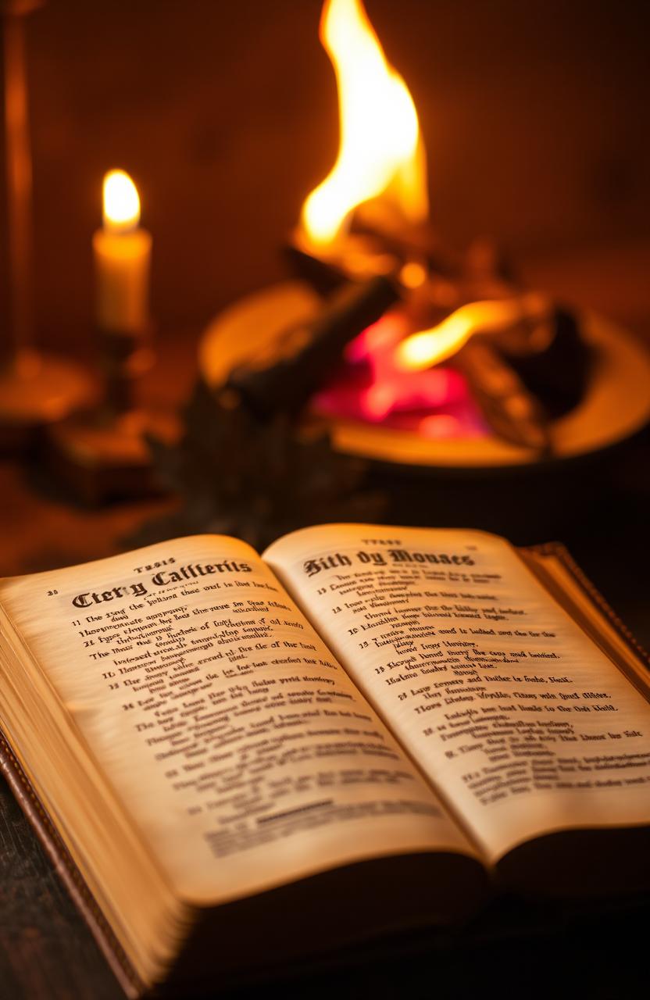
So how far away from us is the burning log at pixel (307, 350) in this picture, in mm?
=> 1142mm
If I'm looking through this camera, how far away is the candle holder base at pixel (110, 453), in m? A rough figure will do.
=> 1.24m
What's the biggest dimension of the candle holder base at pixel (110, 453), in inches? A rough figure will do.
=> 4in
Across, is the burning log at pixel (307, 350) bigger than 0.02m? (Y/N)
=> Y
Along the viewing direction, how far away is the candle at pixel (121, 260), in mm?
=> 1205mm
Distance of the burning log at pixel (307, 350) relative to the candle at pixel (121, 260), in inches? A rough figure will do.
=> 6in
